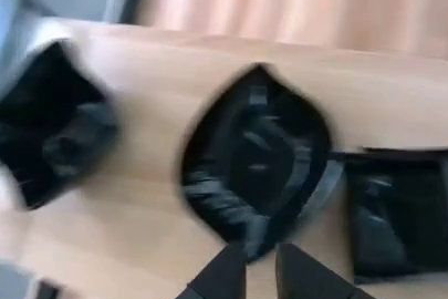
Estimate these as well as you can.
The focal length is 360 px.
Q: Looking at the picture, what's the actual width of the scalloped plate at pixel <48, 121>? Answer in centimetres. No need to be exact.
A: roughly 8 centimetres
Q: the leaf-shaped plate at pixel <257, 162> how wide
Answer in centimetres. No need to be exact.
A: I'd put it at 9 centimetres.
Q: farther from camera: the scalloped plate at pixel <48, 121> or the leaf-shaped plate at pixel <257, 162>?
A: That would be the scalloped plate.
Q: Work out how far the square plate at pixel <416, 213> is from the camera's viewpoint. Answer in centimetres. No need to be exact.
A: Roughly 18 centimetres.
